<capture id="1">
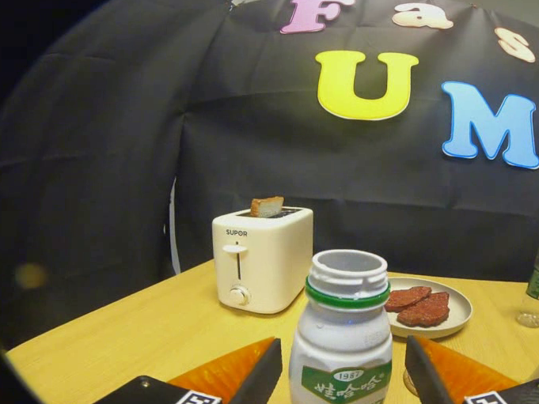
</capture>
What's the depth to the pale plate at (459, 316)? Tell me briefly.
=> Its depth is about 28.5 cm.
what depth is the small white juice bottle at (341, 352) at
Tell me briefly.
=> It's roughly 9.6 cm from the lens.
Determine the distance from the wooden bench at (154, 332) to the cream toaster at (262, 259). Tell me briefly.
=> Just about 23.2 cm.
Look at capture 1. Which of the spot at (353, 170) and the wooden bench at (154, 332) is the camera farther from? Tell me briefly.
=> The spot at (353, 170), it's more distant.
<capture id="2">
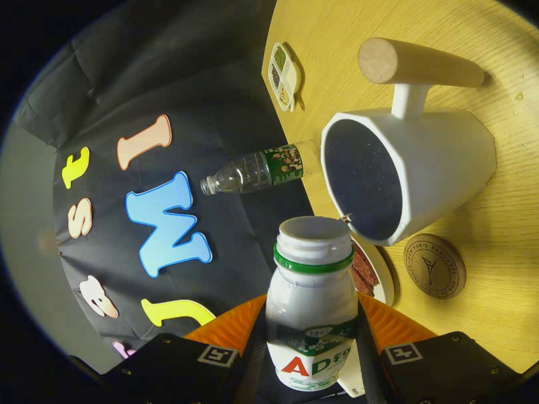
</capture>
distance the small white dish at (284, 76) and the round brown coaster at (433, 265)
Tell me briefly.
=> Estimated: 54.1 cm.
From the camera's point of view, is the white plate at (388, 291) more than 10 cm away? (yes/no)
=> yes
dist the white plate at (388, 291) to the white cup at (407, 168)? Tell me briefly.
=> Roughly 27.9 cm in a straight line.
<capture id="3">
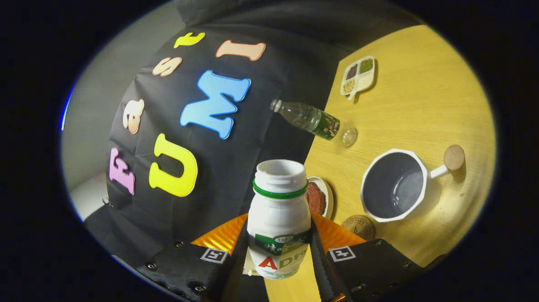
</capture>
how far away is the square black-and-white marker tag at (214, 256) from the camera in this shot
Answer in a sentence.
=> The camera is 6.1 cm from the square black-and-white marker tag at (214, 256).
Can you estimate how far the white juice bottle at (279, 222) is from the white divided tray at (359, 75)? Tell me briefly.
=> About 59.1 cm, straight-line.
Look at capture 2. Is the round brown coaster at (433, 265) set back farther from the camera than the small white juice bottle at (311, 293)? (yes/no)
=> yes
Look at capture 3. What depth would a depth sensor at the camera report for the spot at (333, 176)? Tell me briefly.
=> That's 38.2 cm.
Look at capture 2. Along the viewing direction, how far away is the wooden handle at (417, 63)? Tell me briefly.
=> Roughly 4.9 cm.
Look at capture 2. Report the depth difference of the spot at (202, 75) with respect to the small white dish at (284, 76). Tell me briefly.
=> About 37.1 cm further away.
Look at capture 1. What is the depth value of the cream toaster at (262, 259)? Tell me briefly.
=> Maybe 36.7 cm.
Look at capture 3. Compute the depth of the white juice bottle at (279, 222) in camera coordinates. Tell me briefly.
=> Roughly 9.6 cm from the viewpoint.
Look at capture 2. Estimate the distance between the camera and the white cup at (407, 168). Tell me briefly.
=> Around 7.4 cm.
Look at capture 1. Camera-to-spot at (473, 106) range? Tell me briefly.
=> It's about 55.7 cm away.
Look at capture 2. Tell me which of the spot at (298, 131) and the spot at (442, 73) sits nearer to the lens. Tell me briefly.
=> The spot at (442, 73) sits closer.
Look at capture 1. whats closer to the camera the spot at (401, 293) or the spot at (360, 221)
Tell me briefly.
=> The spot at (401, 293), by the look of it.
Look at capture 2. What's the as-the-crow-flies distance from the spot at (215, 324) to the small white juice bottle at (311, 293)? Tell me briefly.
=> Roughly 5.8 cm in a straight line.
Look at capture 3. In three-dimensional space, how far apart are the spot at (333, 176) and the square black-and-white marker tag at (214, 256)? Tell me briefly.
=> About 38.3 cm.
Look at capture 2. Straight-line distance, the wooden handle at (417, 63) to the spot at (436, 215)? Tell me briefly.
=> Just about 8.8 cm.
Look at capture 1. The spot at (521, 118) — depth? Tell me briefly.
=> Depth: 48.8 cm.
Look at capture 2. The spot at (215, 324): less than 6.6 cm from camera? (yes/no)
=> no
